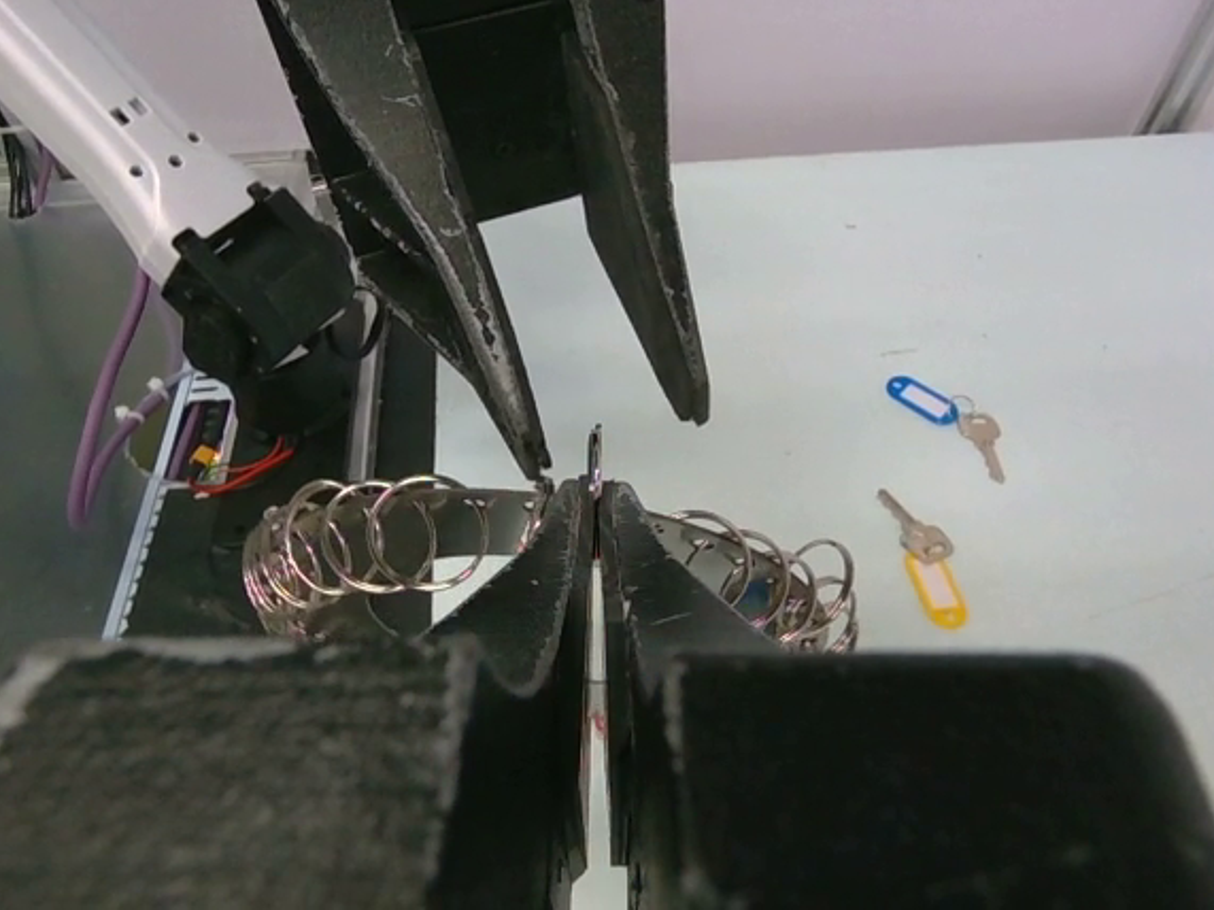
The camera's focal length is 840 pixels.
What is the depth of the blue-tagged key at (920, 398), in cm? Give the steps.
Real span ≈ 4.6 cm
Edges: (890, 382), (955, 418)
Span in pixels = √((955 - 890)² + (418 - 382)²) = 74 px
Distance = focal length × real span / span in pixels = 840 × 4.6 / 74 = 52.2 cm
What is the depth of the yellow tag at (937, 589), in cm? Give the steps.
Real span ≈ 3.7 cm
Edges: (926, 564), (955, 628)
Span in pixels = √((955 - 926)² + (628 - 564)²) = 70 px
Distance = focal length × real span / span in pixels = 840 × 3.7 / 70 = 44.4 cm
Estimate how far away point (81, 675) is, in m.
0.034
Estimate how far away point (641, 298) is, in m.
0.158
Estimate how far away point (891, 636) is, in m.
0.431
